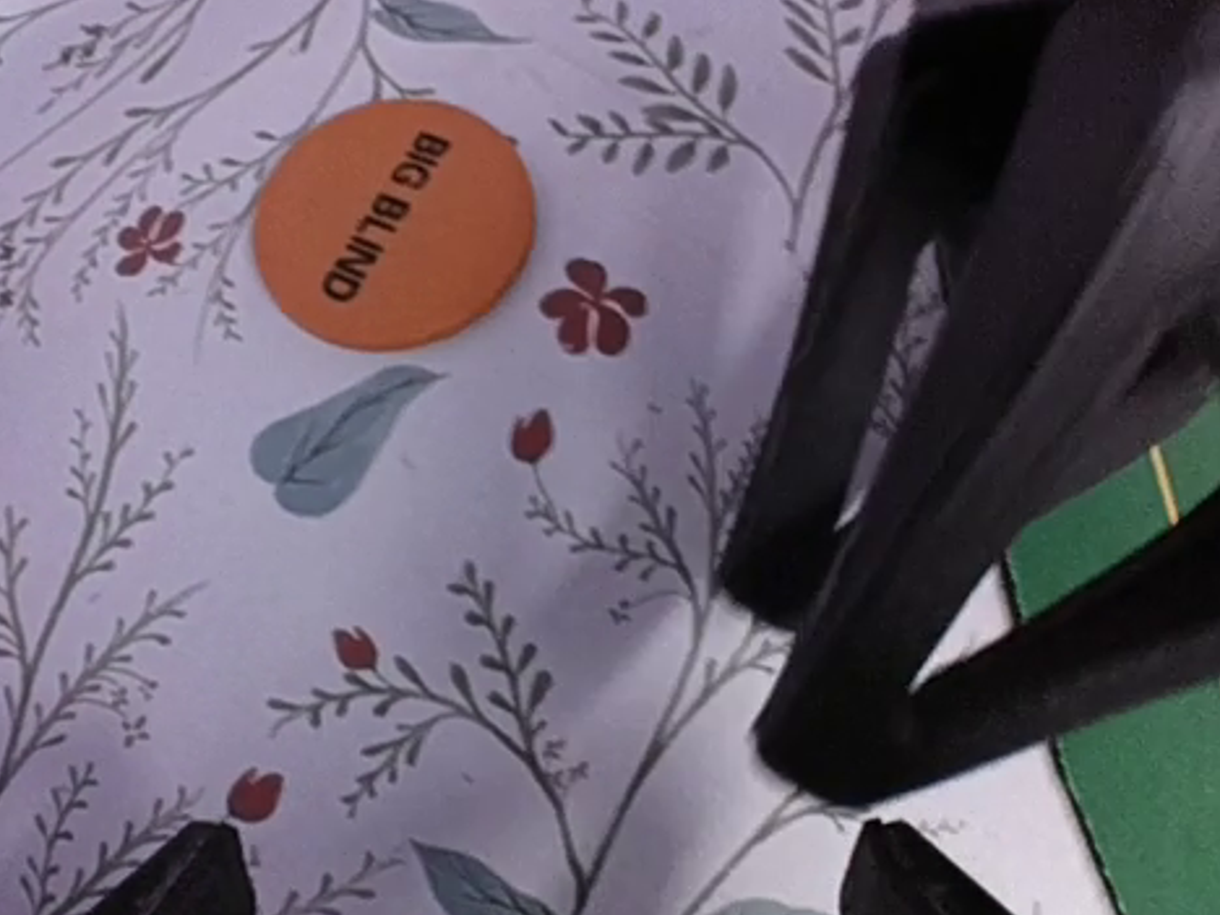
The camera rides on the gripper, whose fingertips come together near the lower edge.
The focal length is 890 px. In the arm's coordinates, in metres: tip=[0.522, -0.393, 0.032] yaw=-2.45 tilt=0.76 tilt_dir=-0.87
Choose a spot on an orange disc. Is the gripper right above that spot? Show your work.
Orange disc: at (394, 225)
Where the gripper would land: (551, 843)
Offset right in the picture ≈ -0.026 m
Offset up in the picture ≈ 0.097 m
Picture right, in the arm's axes = (cos(yaw), sin(yaw)) = (cos(-2.45), sin(-2.45)) = (-0.770, -0.638)
Picture up, in the arm's axes = (-sin(yaw), cos(yaw)) = (0.638, -0.770)
Move = offset right · picture right + offset up · picture up = -0.026 · (-0.770, -0.638) + 0.097 · (0.638, -0.770) = (0.082, -0.058) m
Goal = tip + move = (0.522, -0.393) + (0.082, -0.058) = (0.604, -0.451) m
Distance to move = √(0.082² + (-0.058)²) = 0.100 m
Lined up (within 0.02 m)? 0.100 ≥ 0.02, so no
